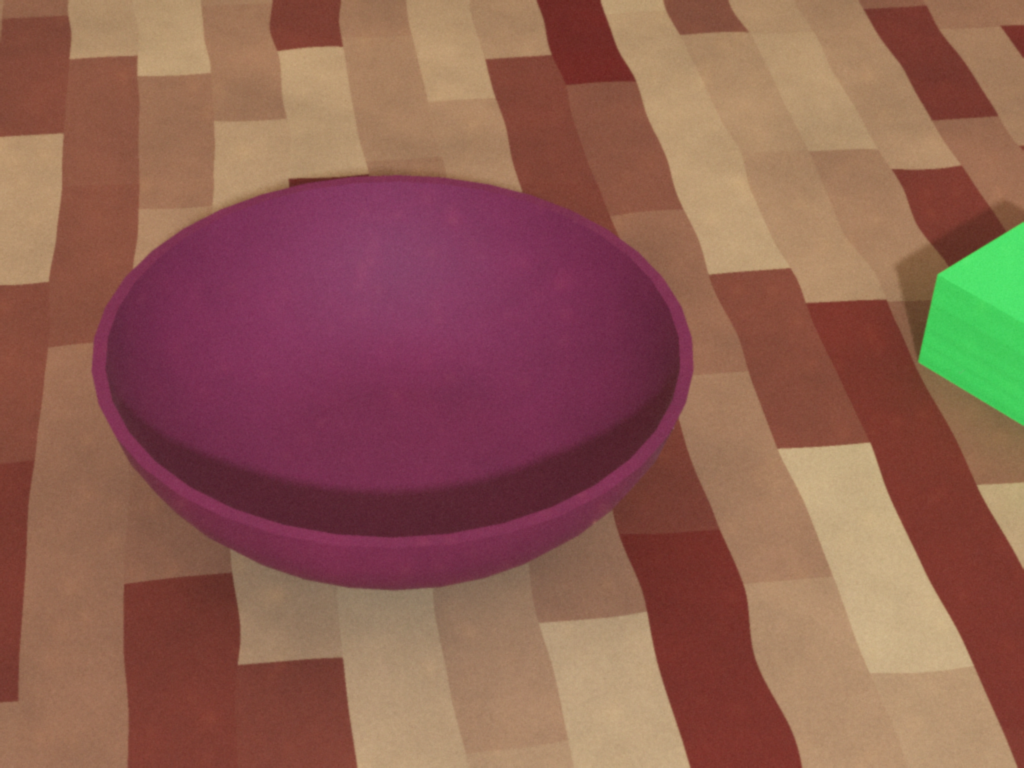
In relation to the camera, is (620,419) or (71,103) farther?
(71,103)

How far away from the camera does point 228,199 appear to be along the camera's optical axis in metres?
0.52

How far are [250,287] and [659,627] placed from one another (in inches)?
5.32

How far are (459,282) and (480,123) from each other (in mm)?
111

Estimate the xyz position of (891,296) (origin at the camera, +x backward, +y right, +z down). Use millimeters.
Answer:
(-498, 104, -24)

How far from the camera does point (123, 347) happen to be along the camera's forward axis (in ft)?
1.36

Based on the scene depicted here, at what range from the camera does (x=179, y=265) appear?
43.7 centimetres

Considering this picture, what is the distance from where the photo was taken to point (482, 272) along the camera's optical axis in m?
0.46

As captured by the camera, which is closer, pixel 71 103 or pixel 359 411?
pixel 359 411

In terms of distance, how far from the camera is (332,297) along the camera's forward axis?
462 millimetres

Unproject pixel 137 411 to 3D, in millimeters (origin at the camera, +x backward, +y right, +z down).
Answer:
(-410, -84, 6)

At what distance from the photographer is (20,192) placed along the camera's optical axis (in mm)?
524

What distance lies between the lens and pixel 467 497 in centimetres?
42.4

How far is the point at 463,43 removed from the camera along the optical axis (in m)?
0.60

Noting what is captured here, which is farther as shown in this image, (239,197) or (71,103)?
(71,103)

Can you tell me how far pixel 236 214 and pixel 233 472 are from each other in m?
0.07

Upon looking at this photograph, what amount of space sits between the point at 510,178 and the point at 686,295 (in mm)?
74
